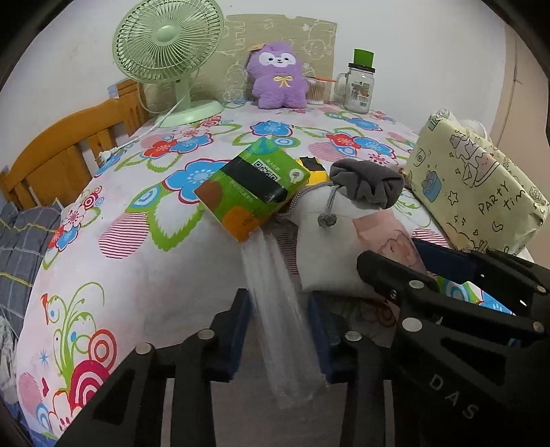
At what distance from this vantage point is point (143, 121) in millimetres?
446

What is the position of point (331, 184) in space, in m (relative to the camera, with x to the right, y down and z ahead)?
(0.042, -0.044, 0.158)

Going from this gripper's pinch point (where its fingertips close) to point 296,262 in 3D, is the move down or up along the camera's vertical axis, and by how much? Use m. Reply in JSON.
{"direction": "up", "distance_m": 0.021}

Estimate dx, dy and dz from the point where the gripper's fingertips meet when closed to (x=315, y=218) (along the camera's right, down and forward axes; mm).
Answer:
(26, -49, 8)

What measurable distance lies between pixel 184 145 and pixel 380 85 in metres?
0.667

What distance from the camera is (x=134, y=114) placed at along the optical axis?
41.3 centimetres

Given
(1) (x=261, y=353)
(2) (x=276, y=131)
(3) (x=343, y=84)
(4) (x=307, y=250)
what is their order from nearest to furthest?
1. (1) (x=261, y=353)
2. (4) (x=307, y=250)
3. (2) (x=276, y=131)
4. (3) (x=343, y=84)

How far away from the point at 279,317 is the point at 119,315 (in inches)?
4.50

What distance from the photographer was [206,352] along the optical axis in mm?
69

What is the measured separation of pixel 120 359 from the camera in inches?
3.64

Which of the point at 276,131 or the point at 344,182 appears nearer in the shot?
the point at 344,182

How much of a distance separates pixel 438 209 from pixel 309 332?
185 millimetres

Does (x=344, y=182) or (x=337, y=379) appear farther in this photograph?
(x=344, y=182)

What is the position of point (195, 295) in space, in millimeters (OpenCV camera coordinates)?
(-54, 37, 129)

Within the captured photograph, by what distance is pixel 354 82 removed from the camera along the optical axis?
15.83 inches

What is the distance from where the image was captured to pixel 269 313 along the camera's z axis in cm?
11.4

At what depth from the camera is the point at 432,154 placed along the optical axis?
0.164 meters

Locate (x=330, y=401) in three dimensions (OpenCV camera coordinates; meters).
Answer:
(0.029, 0.087, 0.088)

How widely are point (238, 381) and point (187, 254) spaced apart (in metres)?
0.098

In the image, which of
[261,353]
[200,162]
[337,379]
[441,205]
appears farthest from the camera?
[200,162]

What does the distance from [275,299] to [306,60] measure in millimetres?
651

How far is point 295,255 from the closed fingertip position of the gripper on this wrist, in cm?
3.3

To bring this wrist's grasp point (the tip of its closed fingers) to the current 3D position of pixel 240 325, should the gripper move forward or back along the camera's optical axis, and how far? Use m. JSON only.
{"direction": "back", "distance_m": 0.044}

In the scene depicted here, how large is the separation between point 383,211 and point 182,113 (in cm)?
44.8

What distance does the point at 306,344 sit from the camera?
0.342 ft

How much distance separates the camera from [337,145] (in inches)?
11.33

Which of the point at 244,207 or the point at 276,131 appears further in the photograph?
the point at 276,131
